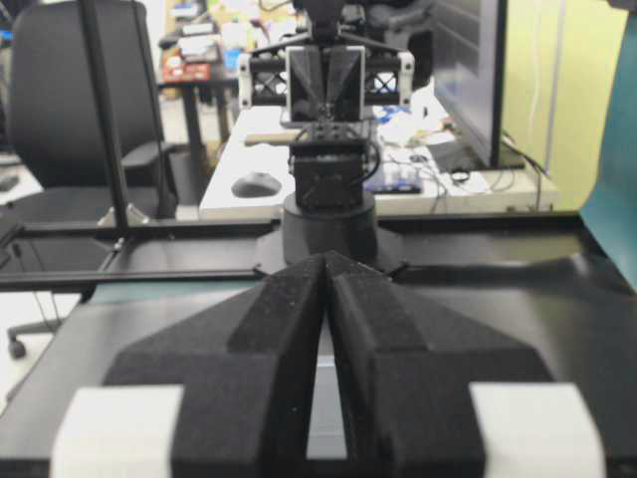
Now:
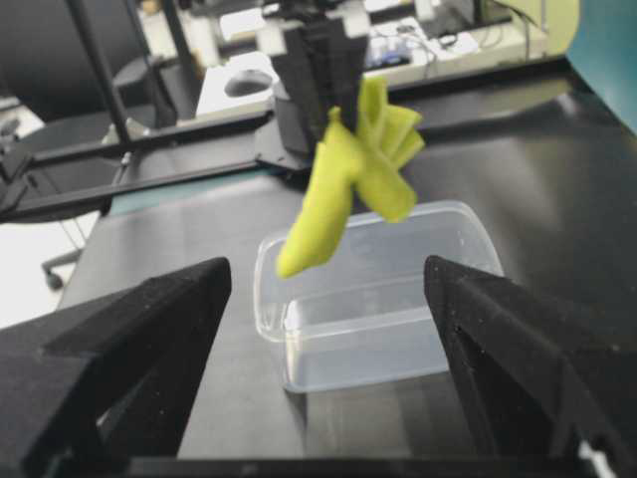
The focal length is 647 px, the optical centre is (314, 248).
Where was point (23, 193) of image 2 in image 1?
[5, 263]
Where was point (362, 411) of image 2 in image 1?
out of view
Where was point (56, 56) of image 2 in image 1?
[69, 126]
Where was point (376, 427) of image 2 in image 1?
out of view
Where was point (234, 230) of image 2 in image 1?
hidden
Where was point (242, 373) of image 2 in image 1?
out of view
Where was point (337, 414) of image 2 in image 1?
out of view
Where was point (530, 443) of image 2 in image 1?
on the gripper
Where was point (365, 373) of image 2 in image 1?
out of view
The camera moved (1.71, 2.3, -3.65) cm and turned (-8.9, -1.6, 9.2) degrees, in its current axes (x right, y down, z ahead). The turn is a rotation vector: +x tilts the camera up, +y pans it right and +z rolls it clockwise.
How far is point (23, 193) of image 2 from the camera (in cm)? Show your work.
Match in image 1: (5, 263)
Lens distortion: small
Corrected for the turn = (5, 263) rotated by (8.9, 1.6, -9.2) degrees = (24, 210)
Shift in y = 210 − 193 = 17 px
Pixels from centre = 210 − 248 = -38 px
Depth = (focal length × move down − pixels from centre × move ahead) / shift = (647 × 2.3 − (-38) × (-3.65)) / 17 = (1488.1 − 138.7) / 17 = 1349.4 / 17 = 79.4 cm
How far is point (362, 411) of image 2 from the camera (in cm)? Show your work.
Match in image 1: out of view, so can't triangulate
Depth by eye ≈ 46.1 cm
